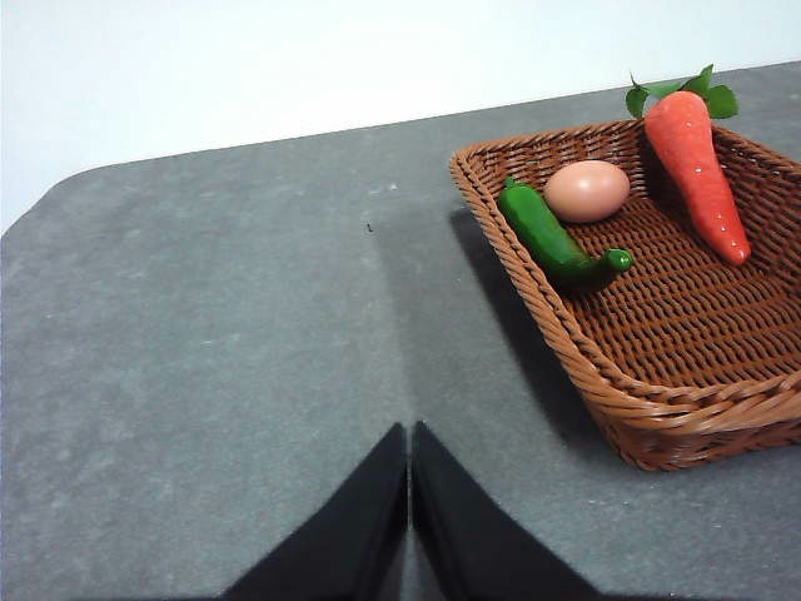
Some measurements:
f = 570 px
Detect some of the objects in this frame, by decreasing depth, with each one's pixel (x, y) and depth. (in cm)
brown egg: [592, 190], 40.9 cm
red carrot: [677, 127], 40.8 cm
brown wicker basket: [690, 357], 30.0 cm

